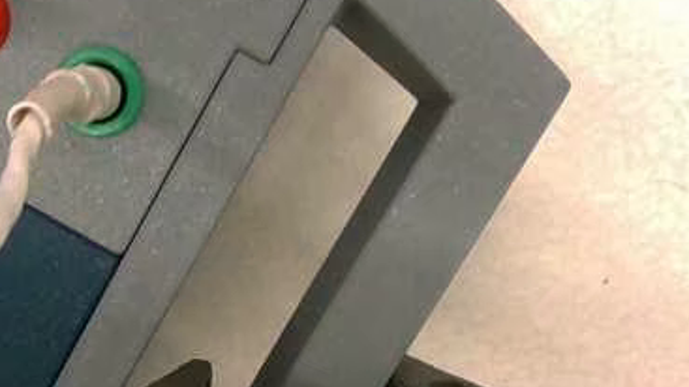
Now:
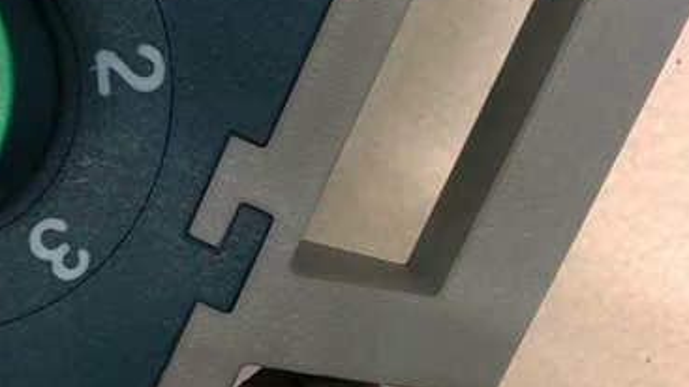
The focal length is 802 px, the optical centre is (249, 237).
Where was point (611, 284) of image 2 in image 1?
out of view
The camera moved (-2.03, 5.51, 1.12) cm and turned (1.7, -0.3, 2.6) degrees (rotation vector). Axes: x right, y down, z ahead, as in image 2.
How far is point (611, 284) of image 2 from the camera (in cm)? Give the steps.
In image 1: out of view, so can't triangulate
Depth by eye ≈ 20.6 cm
